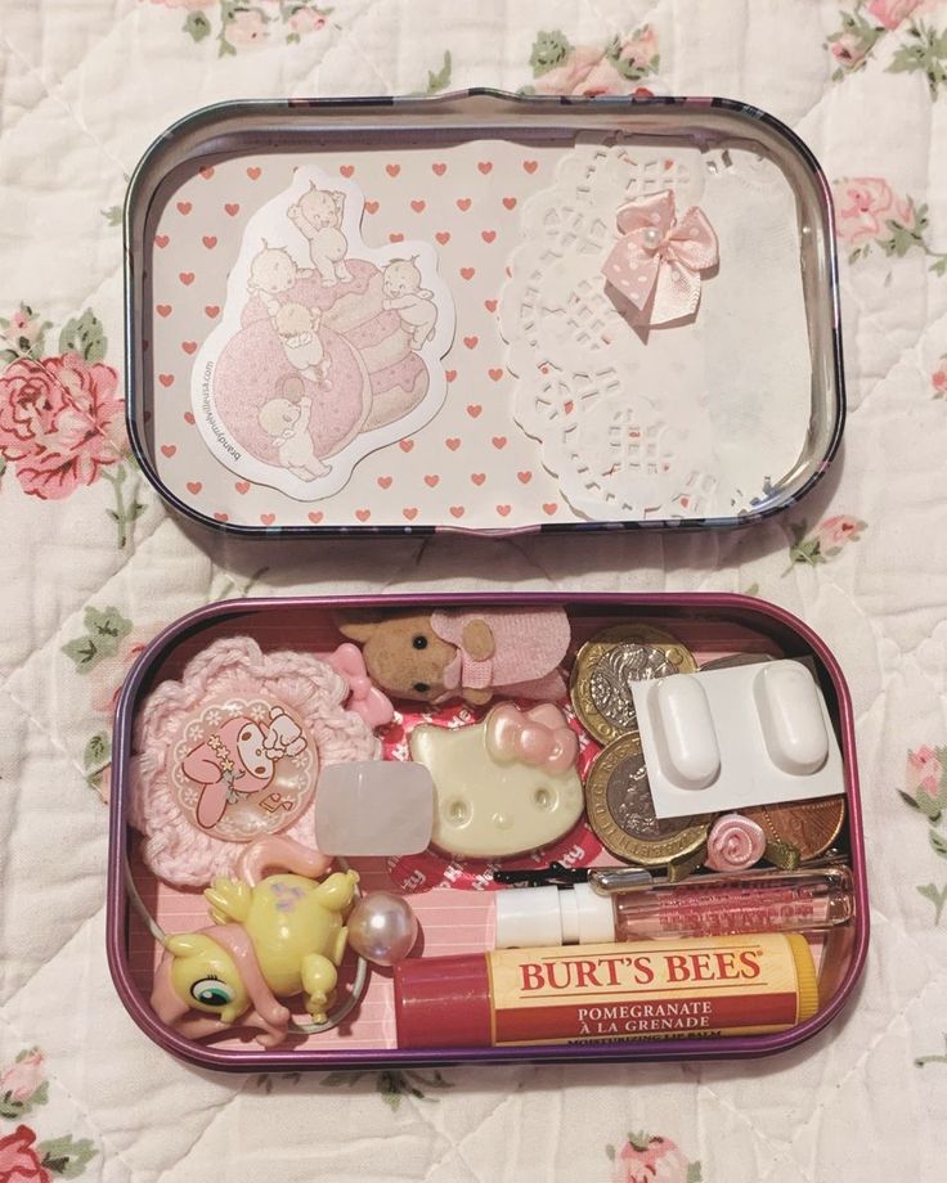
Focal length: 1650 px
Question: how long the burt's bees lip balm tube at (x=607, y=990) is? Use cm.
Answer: 6.7

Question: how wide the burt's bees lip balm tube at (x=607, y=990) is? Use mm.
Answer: 15

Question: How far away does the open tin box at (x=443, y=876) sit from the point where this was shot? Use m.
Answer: 0.275

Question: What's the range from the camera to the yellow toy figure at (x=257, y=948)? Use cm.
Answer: 25.7

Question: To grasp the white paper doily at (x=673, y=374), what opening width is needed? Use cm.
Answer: 5.2

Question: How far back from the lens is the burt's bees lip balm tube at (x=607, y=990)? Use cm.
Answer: 26.1

